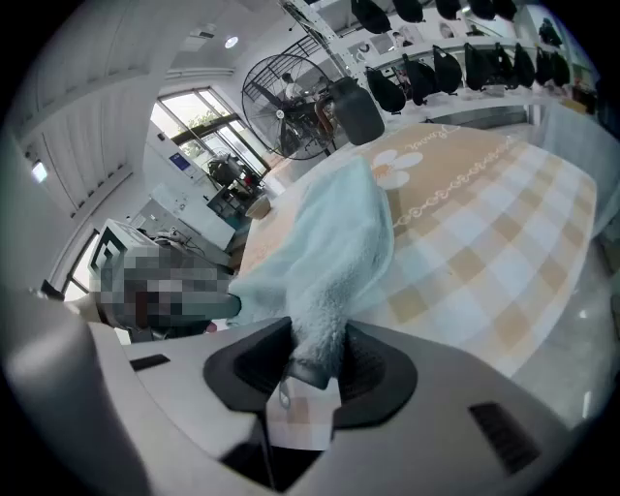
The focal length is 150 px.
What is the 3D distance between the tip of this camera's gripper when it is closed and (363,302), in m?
0.078

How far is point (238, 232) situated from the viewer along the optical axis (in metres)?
2.660

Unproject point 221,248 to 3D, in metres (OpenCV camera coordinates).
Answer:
(-1.698, 0.057, 2.438)

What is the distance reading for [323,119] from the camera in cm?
38.7

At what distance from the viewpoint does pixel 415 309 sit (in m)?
0.116

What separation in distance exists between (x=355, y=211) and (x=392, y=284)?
0.321 feet

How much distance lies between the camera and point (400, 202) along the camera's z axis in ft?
0.658

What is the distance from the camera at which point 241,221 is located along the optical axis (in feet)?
9.400

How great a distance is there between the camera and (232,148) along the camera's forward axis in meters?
3.765

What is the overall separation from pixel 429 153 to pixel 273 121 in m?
1.155

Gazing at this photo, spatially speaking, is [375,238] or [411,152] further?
[411,152]

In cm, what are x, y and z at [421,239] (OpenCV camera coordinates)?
(12.9, -0.7, 15.0)

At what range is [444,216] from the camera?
0.475 feet

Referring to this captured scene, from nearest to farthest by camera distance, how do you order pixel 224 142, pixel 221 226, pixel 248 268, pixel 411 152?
pixel 411 152
pixel 248 268
pixel 221 226
pixel 224 142

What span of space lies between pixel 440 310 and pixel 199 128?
552.9 centimetres

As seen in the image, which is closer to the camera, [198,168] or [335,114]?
[335,114]

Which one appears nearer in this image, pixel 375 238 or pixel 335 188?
pixel 375 238

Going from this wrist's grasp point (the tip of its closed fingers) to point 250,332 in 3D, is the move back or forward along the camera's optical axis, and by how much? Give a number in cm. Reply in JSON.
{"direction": "back", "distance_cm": 3.0}

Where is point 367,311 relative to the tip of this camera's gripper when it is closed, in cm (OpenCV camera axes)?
(6.6, 1.8, 3.7)

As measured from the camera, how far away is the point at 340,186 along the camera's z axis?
21.5 cm

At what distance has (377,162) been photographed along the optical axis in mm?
310

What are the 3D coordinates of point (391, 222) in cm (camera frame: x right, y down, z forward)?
(10.5, -3.1, 18.0)

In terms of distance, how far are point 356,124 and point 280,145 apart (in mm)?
948

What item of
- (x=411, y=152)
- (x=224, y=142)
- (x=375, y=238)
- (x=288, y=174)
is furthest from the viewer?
(x=224, y=142)

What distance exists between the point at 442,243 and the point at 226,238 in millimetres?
3015

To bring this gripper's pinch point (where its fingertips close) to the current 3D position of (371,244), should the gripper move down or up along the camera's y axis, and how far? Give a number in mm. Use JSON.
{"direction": "up", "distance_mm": 54}

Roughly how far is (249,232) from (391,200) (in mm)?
502
